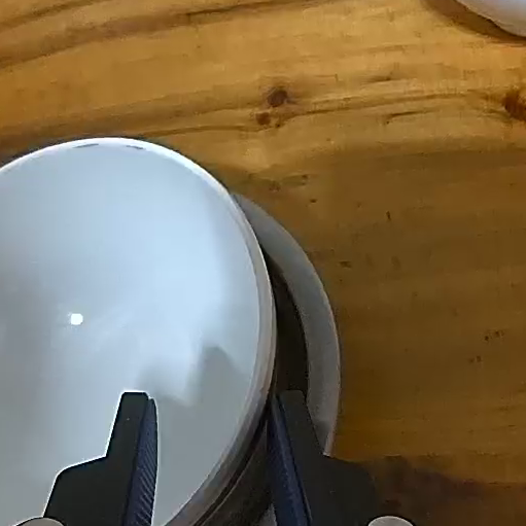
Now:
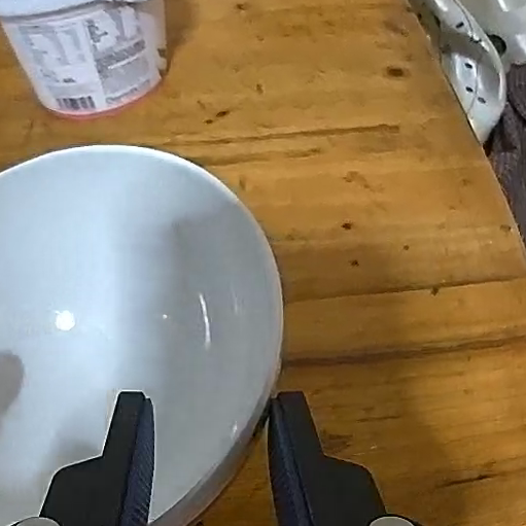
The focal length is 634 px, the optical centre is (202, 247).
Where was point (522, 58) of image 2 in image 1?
out of view
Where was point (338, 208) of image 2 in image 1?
out of view
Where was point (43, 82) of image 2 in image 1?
out of view
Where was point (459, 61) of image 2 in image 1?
out of view
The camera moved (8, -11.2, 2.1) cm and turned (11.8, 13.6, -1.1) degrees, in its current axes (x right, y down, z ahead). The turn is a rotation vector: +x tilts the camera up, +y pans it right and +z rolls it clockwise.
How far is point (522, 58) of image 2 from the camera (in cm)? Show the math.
Same point in image 1: out of view, so can't triangulate
Depth by eye ≈ 58.2 cm
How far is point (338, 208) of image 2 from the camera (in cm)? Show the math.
Same point in image 1: out of view, so can't triangulate
Depth by eye ≈ 29.7 cm
